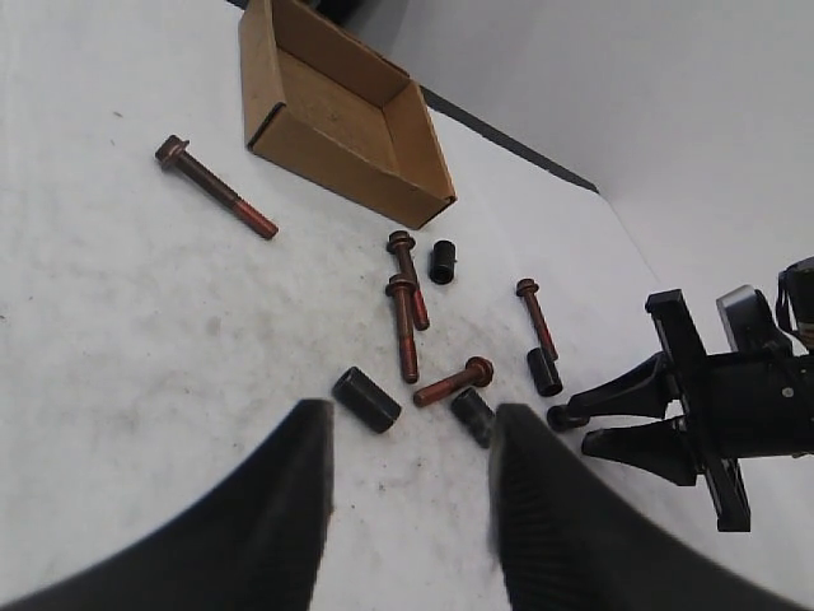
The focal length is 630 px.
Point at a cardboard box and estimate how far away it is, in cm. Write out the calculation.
Pixel: (341, 117)
Opposite edges: (240, 59), (445, 161)
Span in the image = sqrt((445 - 240)**2 + (161 - 59)**2) = 229 px
Real span ~ 16.5 cm
Distance from the camera = focal length * real span / span in the image = 630 * 16.5 / 229 = 45.4 cm
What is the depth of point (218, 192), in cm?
33.9
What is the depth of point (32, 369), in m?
0.225
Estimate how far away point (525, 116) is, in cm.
106.4
